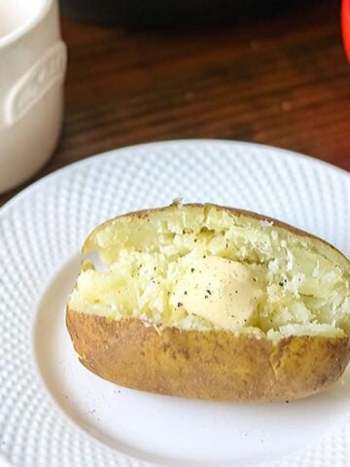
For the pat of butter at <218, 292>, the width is three centimetres.
